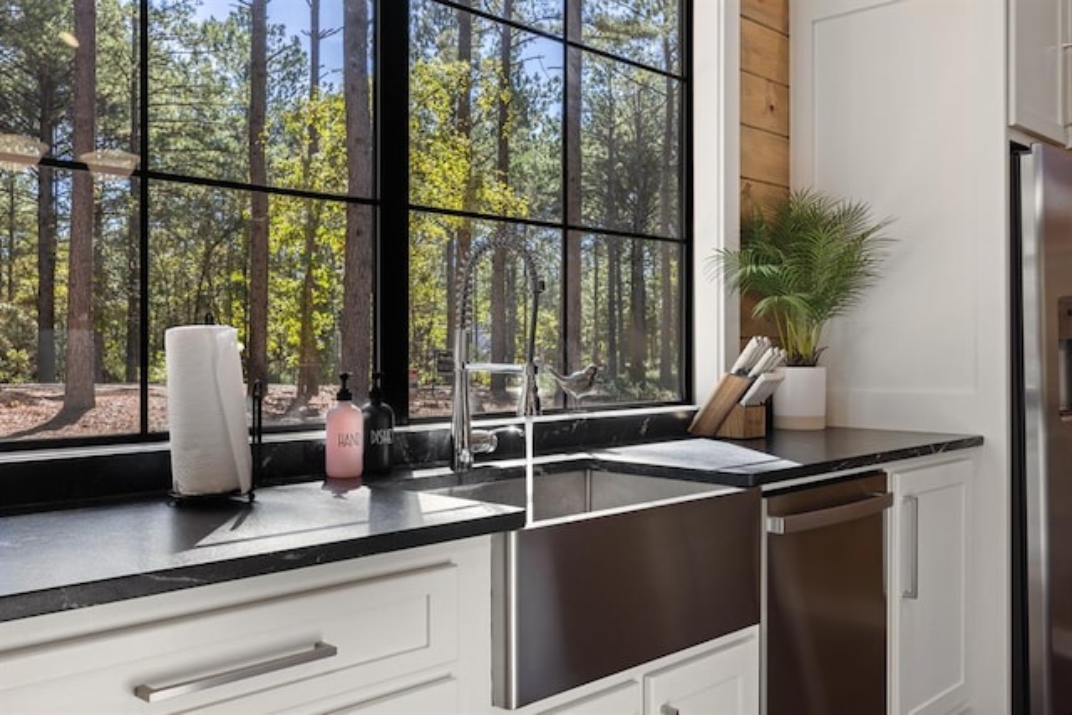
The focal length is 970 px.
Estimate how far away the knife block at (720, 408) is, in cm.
260.4
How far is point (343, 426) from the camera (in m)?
1.804
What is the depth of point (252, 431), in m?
1.605
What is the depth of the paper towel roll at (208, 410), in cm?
153.5
